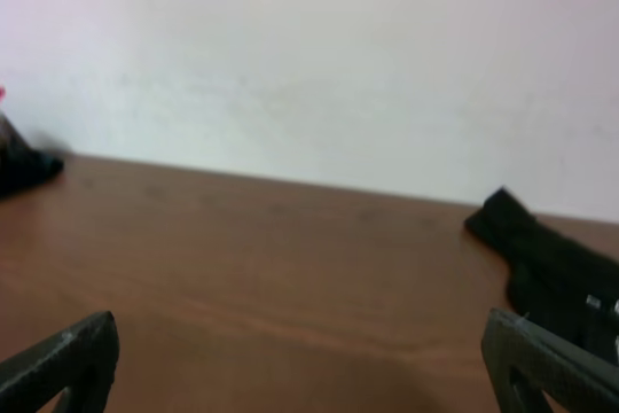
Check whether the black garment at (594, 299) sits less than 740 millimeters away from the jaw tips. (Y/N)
Y
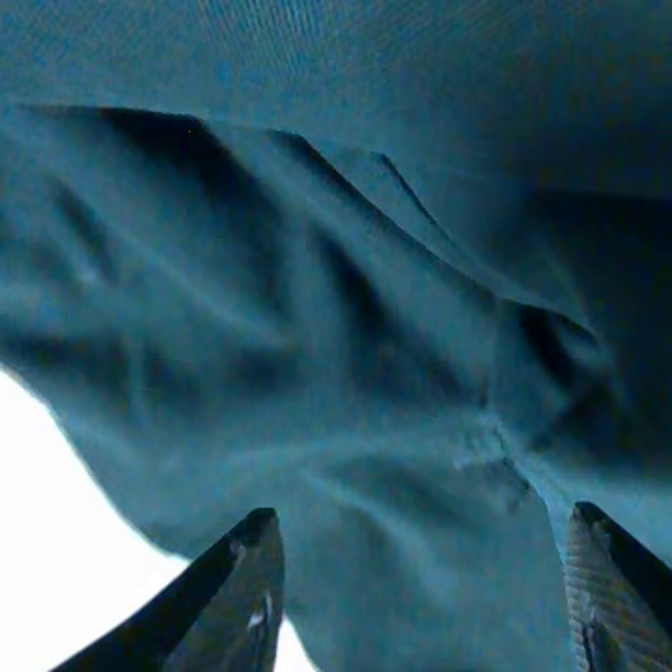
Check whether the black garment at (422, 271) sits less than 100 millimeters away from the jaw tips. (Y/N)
Y
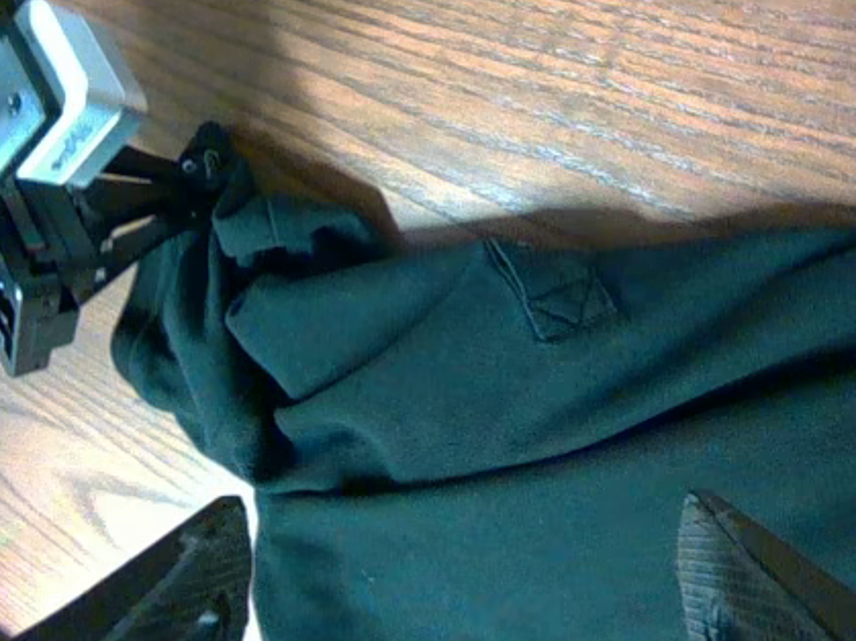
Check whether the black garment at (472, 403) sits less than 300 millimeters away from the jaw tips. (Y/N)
Y
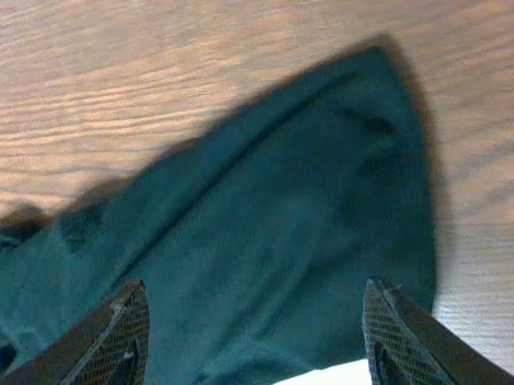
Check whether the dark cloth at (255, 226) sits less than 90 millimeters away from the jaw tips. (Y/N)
N
